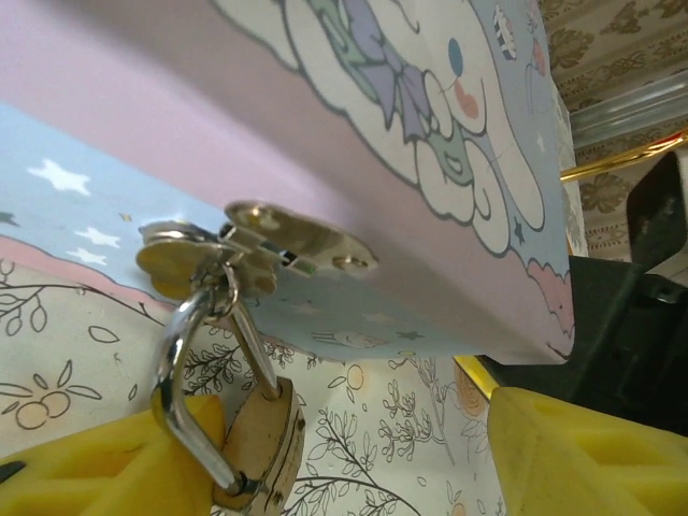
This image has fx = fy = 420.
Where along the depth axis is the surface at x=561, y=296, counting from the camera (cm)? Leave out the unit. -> 10.1
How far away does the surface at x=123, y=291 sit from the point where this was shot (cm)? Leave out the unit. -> 9.4
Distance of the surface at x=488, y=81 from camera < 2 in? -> No.
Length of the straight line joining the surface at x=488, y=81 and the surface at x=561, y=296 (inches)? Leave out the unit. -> 2.1
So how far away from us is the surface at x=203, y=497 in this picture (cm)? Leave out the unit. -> 8.3
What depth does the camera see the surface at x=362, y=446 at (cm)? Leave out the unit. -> 14.8
